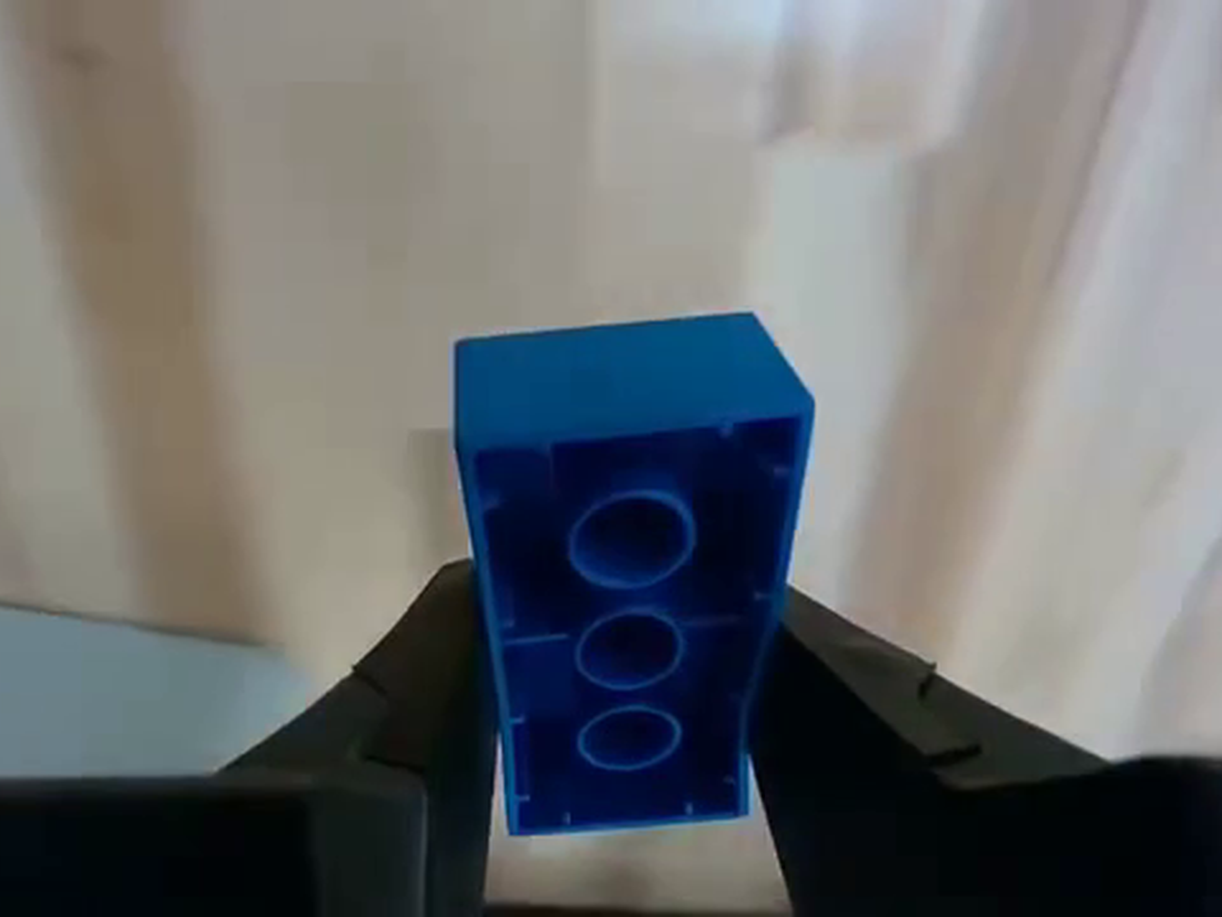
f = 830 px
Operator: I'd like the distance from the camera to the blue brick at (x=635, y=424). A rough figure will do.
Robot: 7 cm.
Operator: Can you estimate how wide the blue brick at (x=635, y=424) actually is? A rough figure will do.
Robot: 3 cm.
